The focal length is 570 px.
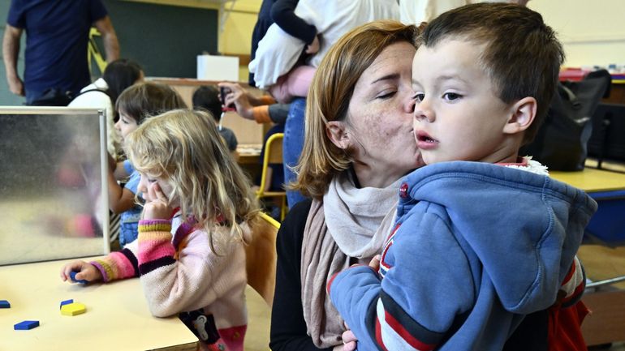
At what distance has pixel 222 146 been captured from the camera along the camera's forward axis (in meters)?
1.73

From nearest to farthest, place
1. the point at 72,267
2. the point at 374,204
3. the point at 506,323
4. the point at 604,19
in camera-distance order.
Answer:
1. the point at 506,323
2. the point at 374,204
3. the point at 72,267
4. the point at 604,19

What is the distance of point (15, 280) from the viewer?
1.45 m

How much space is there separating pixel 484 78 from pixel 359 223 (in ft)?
1.39

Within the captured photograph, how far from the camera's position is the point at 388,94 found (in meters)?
1.07

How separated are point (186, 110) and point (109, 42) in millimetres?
2436

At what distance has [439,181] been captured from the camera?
703 mm

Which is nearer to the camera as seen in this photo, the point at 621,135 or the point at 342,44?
the point at 342,44

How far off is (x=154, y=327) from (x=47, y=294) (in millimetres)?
337

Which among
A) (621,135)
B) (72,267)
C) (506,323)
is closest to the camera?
(506,323)

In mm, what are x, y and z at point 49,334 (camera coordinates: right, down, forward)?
(-534, 323, 1149)

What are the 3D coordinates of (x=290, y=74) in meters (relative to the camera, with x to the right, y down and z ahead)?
(-0.09, -0.42, 2.34)

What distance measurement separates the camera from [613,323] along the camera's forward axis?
2.67m

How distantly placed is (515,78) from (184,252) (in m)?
1.07

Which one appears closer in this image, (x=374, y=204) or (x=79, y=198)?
(x=374, y=204)

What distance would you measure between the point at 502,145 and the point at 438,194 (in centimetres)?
16

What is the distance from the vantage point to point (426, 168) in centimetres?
74

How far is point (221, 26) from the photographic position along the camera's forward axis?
7.12 meters

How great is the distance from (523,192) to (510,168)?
3cm

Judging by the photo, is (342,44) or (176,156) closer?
(342,44)

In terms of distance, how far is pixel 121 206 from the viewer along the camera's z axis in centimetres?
226

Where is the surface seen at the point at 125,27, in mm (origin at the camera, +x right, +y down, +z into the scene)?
(-2156, -1712, 6531)

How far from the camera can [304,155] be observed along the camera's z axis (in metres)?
1.20
